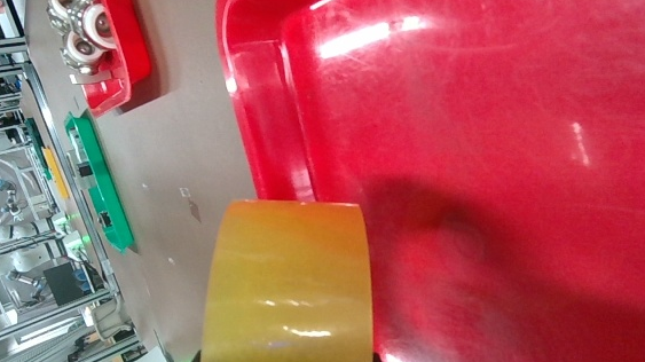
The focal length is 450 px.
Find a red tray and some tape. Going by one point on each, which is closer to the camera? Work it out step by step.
Red tray: at (479, 91), depth ≈ 15.7 cm
Tape: at (288, 337), depth ≈ 12.9 cm
Compare the depths: 12.9 < 15.7
Closer: tape
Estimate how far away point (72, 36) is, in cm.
55.3
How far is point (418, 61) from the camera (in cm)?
17.5
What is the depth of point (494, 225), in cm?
17.2
